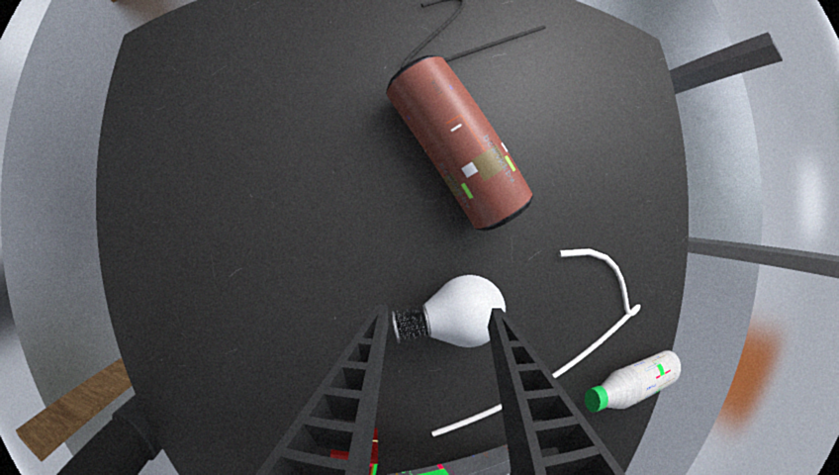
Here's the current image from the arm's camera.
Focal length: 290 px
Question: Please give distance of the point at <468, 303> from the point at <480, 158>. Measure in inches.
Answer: Roughly 3.9 inches.

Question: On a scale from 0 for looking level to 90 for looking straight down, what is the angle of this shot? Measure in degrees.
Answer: Roughly 81 degrees.

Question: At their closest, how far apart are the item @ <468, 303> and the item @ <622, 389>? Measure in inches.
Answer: Roughly 6.8 inches.

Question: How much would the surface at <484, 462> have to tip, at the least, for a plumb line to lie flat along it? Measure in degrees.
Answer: Roughly 1 degree.

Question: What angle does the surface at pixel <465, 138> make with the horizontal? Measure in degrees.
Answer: Roughly 12 degrees.

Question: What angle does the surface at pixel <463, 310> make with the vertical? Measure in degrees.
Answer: Roughly 57 degrees.

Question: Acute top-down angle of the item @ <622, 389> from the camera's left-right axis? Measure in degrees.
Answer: Roughly 0 degrees.

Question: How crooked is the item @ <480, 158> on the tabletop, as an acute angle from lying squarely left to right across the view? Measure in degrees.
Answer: Roughly 56 degrees.

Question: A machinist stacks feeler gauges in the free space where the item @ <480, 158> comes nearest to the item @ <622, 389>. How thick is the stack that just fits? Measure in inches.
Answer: Roughly 9.2 inches.

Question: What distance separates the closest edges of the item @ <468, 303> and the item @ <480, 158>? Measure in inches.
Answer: Roughly 1.4 inches.

